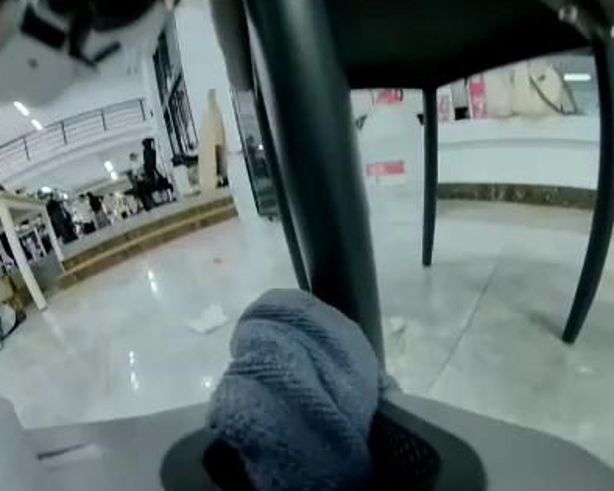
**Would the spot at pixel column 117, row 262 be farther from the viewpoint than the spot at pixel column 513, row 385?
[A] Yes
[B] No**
[A]

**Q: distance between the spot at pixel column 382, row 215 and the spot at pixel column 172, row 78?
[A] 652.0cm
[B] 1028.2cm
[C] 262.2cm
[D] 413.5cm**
[A]

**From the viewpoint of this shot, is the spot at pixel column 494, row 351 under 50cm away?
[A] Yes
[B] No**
[A]

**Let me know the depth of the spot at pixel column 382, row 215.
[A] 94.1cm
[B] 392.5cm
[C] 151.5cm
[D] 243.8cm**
[A]

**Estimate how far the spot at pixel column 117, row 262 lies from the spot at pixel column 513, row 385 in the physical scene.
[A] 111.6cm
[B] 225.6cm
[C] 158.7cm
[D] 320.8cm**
[B]

